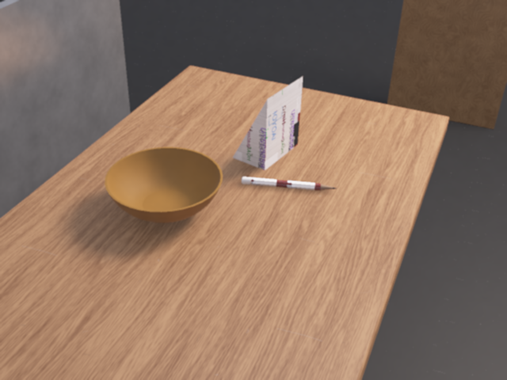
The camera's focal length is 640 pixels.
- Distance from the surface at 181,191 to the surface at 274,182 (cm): 14.0
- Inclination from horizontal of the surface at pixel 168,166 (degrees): 51
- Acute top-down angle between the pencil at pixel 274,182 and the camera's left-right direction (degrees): 7
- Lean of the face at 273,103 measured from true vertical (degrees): 0
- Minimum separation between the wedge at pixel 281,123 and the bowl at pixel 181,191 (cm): 8.3
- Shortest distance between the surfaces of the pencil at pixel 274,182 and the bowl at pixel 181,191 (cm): 5.4
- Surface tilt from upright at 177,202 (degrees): 90
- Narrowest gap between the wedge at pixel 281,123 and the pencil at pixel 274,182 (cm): 3.6
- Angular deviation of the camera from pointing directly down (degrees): 55
